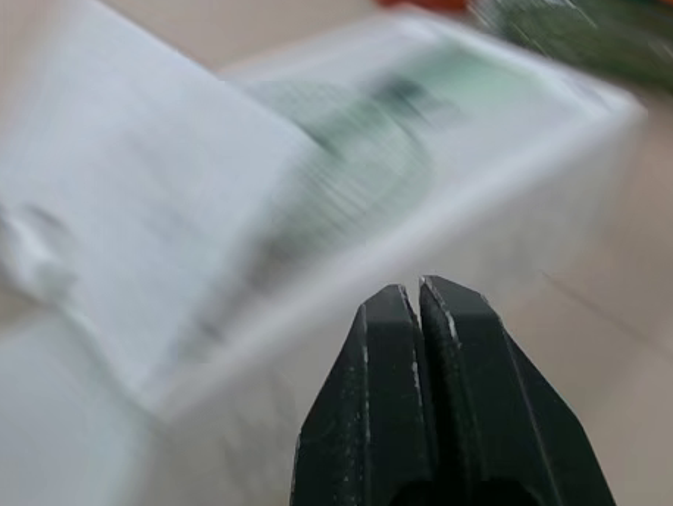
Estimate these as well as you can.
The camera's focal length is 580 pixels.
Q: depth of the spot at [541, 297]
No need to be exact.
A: Roughly 280 millimetres.
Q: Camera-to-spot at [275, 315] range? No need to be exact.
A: It's about 169 millimetres away.
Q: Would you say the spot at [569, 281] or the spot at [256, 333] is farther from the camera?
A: Looks like the spot at [569, 281].
